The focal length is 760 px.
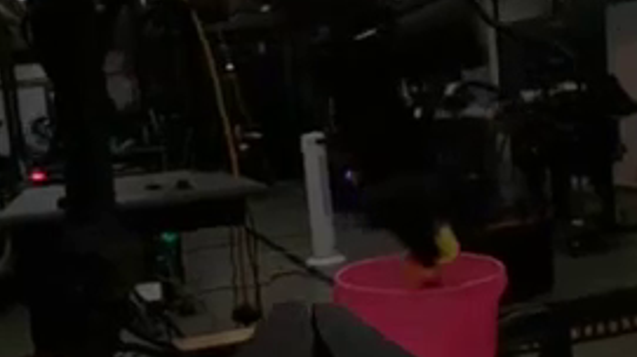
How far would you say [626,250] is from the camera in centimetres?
479.4

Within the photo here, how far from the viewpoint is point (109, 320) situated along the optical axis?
29.12 inches

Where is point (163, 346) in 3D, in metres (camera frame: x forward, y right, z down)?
(0.804, -0.167, 0.180)

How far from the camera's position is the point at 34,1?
26.95 inches

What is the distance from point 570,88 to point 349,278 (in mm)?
4551

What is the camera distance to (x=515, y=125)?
505.0 cm

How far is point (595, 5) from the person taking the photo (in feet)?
19.38

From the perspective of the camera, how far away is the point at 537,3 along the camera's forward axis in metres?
5.85

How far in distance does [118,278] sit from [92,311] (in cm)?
4.5

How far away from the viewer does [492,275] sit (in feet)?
2.15

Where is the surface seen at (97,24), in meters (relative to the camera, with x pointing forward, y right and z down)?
(0.699, -0.205, -0.143)

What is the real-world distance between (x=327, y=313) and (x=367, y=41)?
541 mm

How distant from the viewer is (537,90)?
5.00 m

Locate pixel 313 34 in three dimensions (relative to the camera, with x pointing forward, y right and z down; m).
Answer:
(0.632, -0.005, -0.117)

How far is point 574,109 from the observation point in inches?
195.78

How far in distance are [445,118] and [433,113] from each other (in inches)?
1.37
